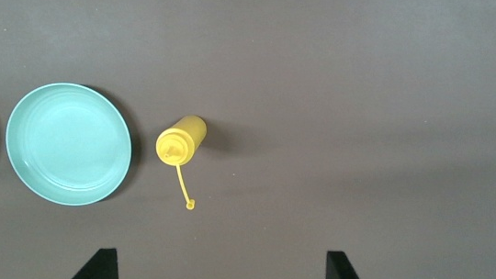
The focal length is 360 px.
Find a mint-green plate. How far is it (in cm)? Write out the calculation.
Pixel: (67, 136)
Edge pixels: (6, 144), (130, 144)
Apparent size = 130 − 6 = 124 px
Real size ≈ 19.8 cm
Distance from the camera = focal length × real size ÷ apparent size = 360 × 19.8 ÷ 124 = 57.5 cm
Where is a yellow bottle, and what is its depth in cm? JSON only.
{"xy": [177, 143], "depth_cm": 42.5}
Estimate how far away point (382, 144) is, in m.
0.570
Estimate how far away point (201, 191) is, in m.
0.589
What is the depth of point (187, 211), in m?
0.597
